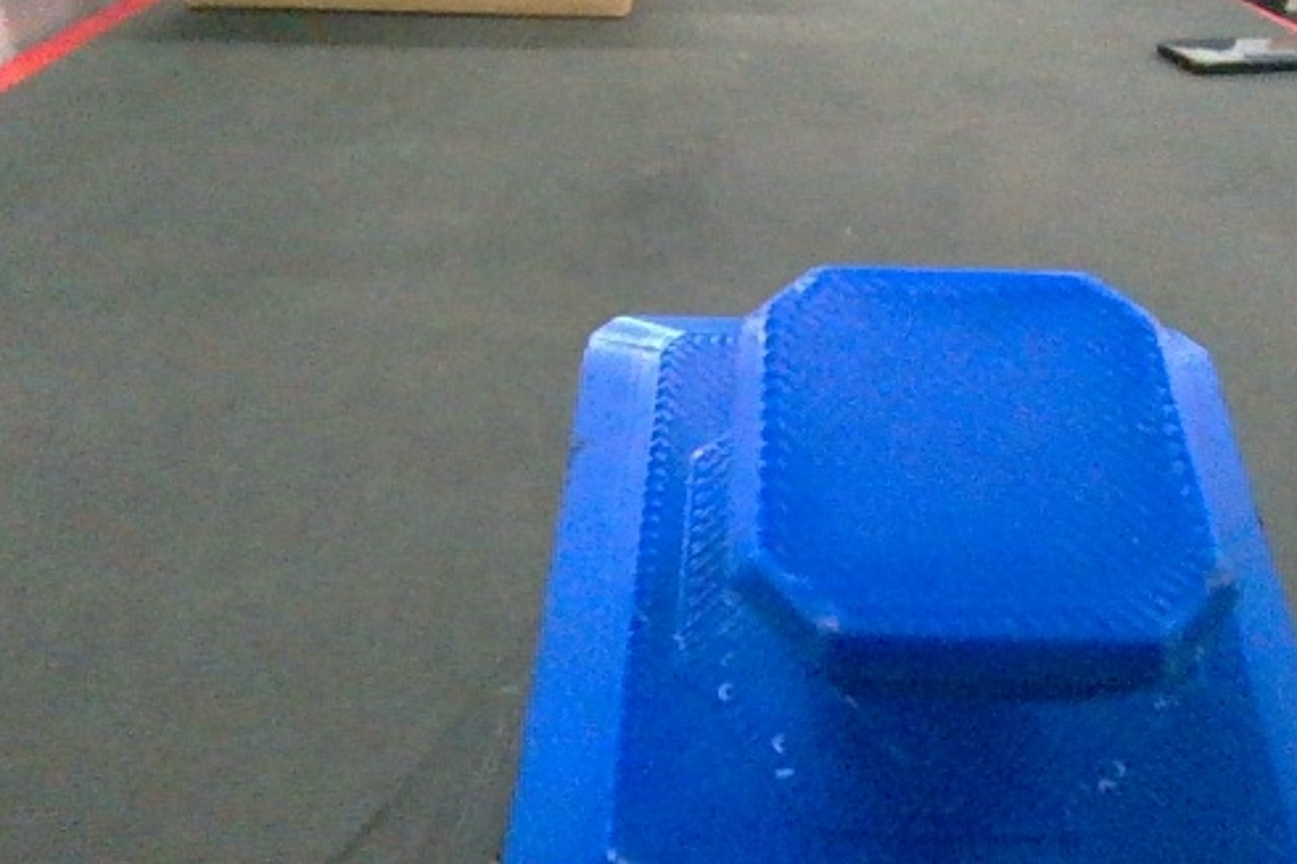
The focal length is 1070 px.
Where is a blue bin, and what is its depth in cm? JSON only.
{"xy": [968, 508], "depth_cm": 6.2}
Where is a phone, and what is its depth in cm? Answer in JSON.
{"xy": [1213, 56], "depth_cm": 106.5}
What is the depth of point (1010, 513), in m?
0.06
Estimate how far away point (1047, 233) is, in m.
0.71
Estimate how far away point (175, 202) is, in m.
0.69
